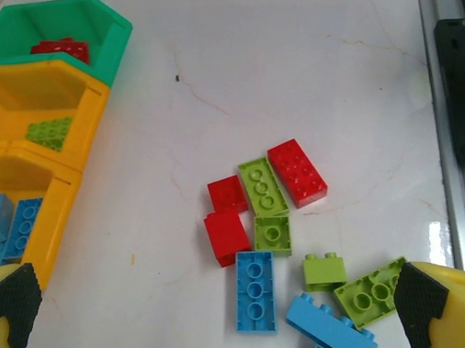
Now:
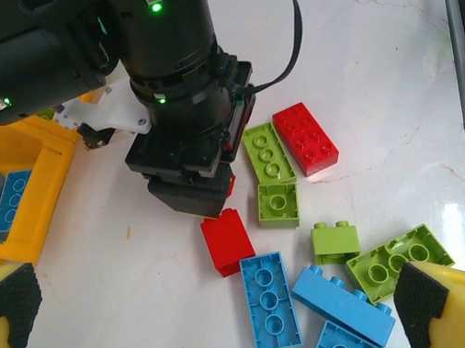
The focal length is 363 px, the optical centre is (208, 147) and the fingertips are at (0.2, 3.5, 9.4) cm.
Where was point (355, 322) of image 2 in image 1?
[341, 347]
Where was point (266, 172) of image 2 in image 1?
[262, 204]
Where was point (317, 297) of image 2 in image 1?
[308, 323]
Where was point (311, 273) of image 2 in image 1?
[302, 300]
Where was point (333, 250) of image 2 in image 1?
[322, 279]
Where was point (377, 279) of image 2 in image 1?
[361, 306]
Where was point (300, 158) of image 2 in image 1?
[292, 191]
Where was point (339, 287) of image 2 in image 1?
[328, 314]
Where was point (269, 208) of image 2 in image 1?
[264, 239]
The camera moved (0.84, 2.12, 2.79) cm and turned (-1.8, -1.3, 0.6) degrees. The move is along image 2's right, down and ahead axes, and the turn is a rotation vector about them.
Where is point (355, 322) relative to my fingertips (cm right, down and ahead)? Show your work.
Same point in image 1: (341, 347)
Lens distortion: small
With the camera's turn undone = (341, 347) rotated by (1.8, 1.3, -0.6) degrees = (350, 333)
Parallax in y = 333 - 322 = 11 px
Pixels from centre = 333 - 147 = 186 px
Depth = (focal length * move down - pixels from centre * move ahead) / parallax = (363 * 2.12 - 186 * 2.79) / 11 = (769.56 - 518.94) / 11 = 250.62 / 11 = 22.8 cm
Right of the camera ~ 9.4 cm
Down from the camera ~ 11.2 cm
Offset = (right, down, depth) - fingertips = (9.4, 11.2, 22.8) - (0.2, 3.5, 9.4) = (9.2, 7.7, 13.4) cm
Between the fingers? no
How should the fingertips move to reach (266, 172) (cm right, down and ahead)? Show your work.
Same point in image 1: (262, 204)
Lens distortion: small
With the camera's turn undone = (262, 204) rotated by (1.8, 1.3, -0.6) degrees = (271, 192)
Parallax in y = 192 - 172 = 20 px
Pixels from centre = 192 - 147 = 45 px
Depth = (focal length * move down - pixels from centre * move ahead) / parallax = (363 * 2.12 - 45 * 2.79) / 20 = (769.56 - 125.55) / 20 = 644.01 / 20 = 32.2 cm
Right of the camera = (x - centre x) * depth / focal length = (266 - 208) * 32.2 / 363 = 5.1 cm
Down from the camera = (y - centre y) * depth / focal length = (172 - 147) * 32.2 / 363 = 2.2 cm
Offset = (right, down, depth) - fingertips = (5.1, 2.2, 32.2) - (0.2, 3.5, 9.4) = (4.9, -1.3, 22.8) cm
Between the fingers? no
